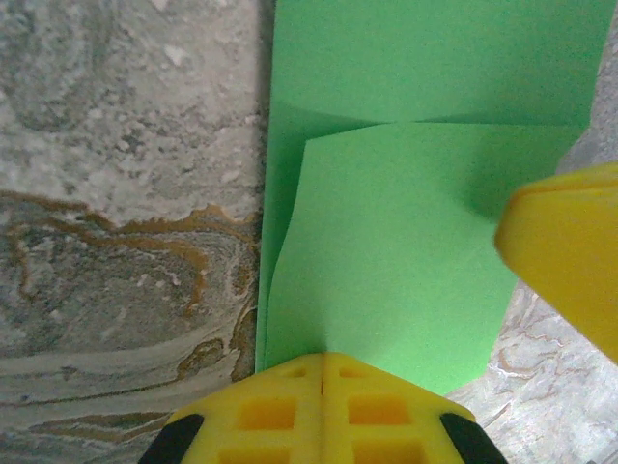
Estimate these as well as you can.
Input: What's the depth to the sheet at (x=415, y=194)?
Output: 0.084 m
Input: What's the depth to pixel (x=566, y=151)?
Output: 0.110 m
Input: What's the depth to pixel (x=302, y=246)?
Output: 0.074 m
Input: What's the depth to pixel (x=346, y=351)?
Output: 0.093 m
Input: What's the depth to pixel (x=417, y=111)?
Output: 0.076 m
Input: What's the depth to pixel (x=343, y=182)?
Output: 0.072 m
